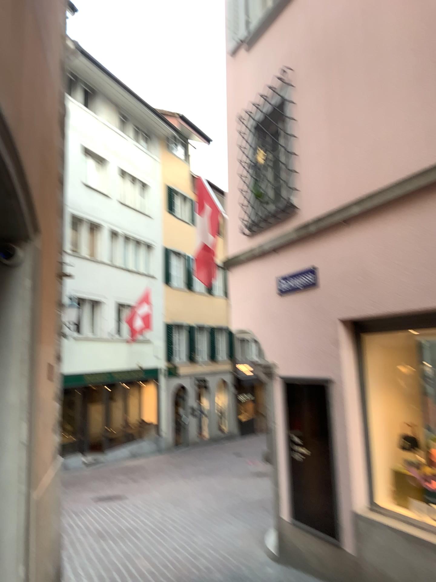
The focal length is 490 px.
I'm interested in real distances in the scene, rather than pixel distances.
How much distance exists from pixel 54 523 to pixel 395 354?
11.3ft

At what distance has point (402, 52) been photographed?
13.3 feet

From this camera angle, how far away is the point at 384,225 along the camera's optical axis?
4.22 metres

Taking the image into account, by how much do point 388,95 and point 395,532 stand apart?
12.1 feet

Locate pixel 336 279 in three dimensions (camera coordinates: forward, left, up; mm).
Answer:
(4766, -1150, 95)

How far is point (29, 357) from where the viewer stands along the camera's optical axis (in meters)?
3.11

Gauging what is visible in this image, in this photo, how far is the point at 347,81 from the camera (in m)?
4.70

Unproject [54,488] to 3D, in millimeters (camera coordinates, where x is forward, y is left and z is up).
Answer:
(4035, 1366, -1656)

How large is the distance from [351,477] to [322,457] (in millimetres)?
517

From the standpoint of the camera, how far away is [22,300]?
3.12 metres

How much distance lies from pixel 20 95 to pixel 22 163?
38 centimetres

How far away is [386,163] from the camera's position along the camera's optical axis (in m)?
4.17

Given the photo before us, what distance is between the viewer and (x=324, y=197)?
4.94m

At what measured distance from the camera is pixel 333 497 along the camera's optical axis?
478cm

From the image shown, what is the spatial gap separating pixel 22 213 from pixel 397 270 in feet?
9.54

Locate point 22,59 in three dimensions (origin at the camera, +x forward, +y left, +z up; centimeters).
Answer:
(257, 104, 122)

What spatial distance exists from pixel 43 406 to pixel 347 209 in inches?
123

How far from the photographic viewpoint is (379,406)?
478 cm
